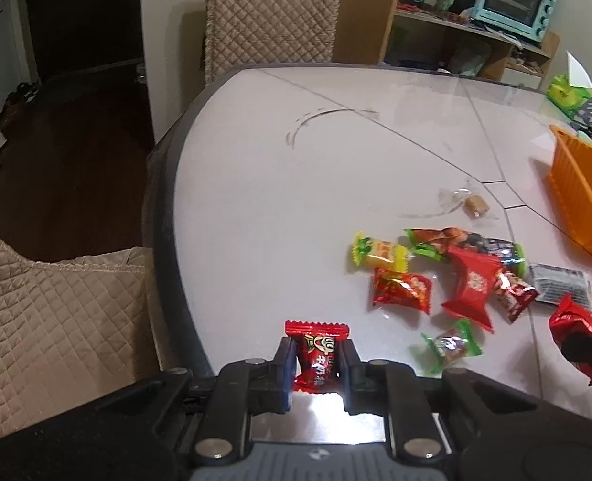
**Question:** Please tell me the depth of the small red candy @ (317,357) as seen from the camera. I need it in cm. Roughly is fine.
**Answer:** 14 cm.

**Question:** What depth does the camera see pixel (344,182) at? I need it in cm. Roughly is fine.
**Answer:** 35 cm.

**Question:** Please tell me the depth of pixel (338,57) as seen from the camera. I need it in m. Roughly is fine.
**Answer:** 1.28 m.

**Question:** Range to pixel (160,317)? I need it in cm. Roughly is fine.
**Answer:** 24 cm.

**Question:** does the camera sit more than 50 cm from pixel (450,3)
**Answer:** Yes.

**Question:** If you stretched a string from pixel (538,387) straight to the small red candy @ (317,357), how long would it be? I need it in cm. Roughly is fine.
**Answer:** 20 cm.

